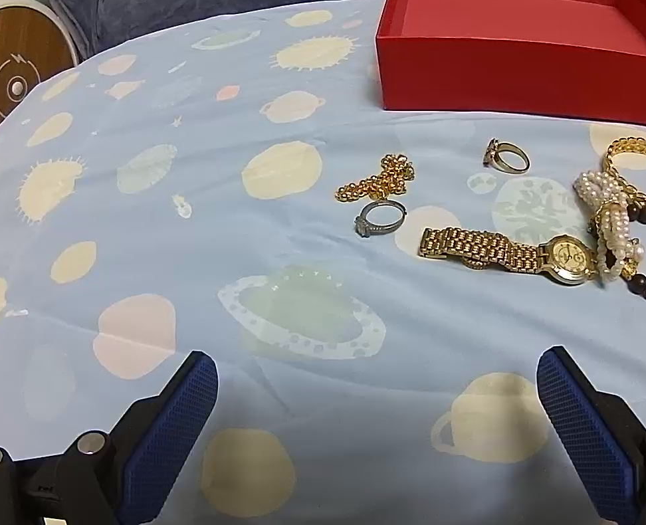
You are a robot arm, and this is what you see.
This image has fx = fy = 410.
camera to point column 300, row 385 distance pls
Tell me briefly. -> I'd say 5.8 inches.
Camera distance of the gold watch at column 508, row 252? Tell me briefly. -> The depth is 6.2 inches.
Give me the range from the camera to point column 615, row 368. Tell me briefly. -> Roughly 4.7 inches from the viewpoint.
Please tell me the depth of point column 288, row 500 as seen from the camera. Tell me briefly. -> 4.8 inches or so.
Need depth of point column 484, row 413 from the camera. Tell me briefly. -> 4.9 inches from the camera.
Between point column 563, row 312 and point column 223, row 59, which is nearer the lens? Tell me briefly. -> It's point column 563, row 312.
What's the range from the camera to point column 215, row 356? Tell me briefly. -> Depth: 6.3 inches.
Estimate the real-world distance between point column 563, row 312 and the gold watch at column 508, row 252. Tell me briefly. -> Around 1.3 inches, point to point.
